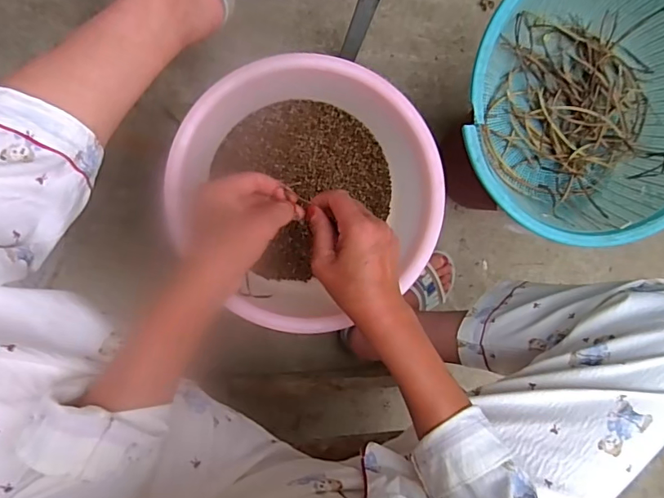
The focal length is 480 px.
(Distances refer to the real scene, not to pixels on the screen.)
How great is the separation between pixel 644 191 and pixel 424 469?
17.87 inches

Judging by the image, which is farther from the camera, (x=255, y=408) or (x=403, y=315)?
(x=255, y=408)

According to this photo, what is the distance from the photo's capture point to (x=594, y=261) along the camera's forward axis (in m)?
0.89

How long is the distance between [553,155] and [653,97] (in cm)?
14.6

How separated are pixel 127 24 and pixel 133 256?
44.1cm

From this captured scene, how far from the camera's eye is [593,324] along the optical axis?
52.5 centimetres

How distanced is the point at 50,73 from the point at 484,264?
2.332 feet

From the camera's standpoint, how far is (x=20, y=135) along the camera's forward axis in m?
0.39

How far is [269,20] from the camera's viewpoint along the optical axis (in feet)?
2.67

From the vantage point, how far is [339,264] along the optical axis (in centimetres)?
42.4

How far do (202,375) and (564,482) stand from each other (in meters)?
0.51

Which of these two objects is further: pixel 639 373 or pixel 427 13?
pixel 427 13

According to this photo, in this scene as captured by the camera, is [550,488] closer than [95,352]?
No

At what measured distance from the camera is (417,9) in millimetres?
838

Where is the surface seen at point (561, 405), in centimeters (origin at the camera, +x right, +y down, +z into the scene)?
(23.5, 16.0, 48.5)

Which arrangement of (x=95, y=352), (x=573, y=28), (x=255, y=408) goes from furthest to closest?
1. (x=255, y=408)
2. (x=573, y=28)
3. (x=95, y=352)

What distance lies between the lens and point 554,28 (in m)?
0.60

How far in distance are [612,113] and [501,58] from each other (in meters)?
0.17

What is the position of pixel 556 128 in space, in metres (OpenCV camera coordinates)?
(0.297, -0.159, 0.623)

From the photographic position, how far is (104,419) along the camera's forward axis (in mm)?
332

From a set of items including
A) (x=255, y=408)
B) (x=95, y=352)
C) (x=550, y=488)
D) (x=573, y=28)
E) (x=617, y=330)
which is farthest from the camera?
(x=255, y=408)

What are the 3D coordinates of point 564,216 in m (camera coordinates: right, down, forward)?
(0.302, -0.042, 0.611)

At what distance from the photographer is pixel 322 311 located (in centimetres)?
54.3
